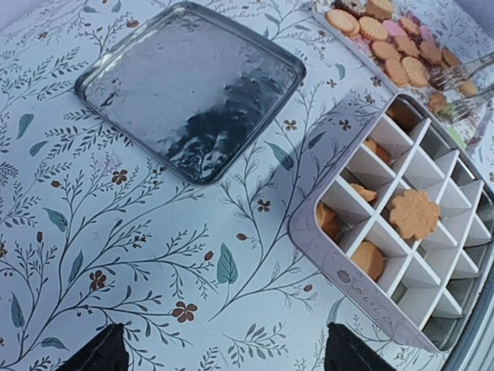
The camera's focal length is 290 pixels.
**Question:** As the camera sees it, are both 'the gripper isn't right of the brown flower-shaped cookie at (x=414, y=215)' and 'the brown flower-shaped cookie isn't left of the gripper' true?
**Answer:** yes

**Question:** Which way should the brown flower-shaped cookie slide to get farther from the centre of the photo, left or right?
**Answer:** right

